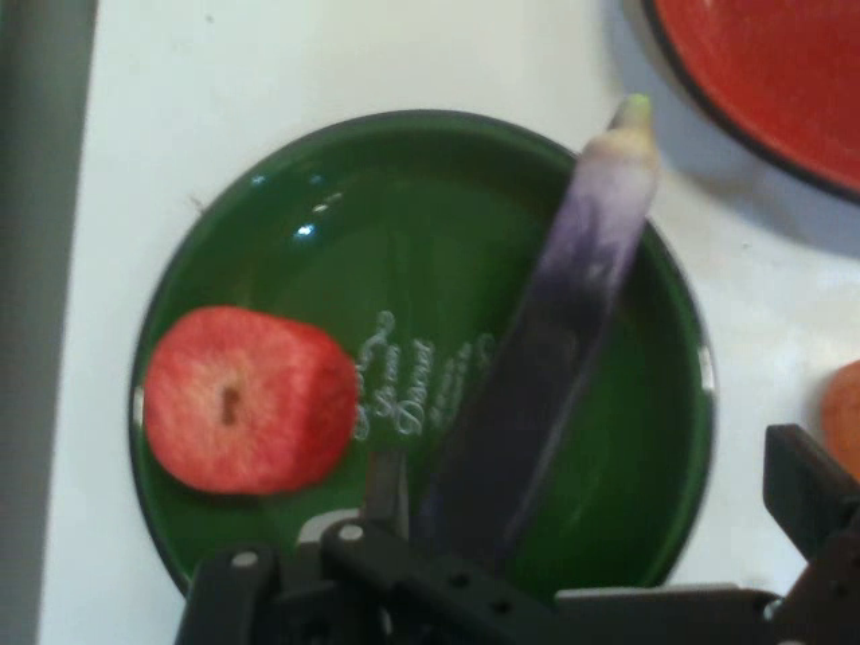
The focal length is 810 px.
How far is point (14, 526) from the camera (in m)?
0.35
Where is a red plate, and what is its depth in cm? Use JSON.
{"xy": [766, 66], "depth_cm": 32.2}
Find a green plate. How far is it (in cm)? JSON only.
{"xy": [403, 230], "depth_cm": 33.7}
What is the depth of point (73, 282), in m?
0.37
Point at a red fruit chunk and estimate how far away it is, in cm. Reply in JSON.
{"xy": [247, 398], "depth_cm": 27.6}
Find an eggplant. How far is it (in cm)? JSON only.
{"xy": [563, 335], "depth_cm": 26.8}
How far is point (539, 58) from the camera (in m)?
0.35
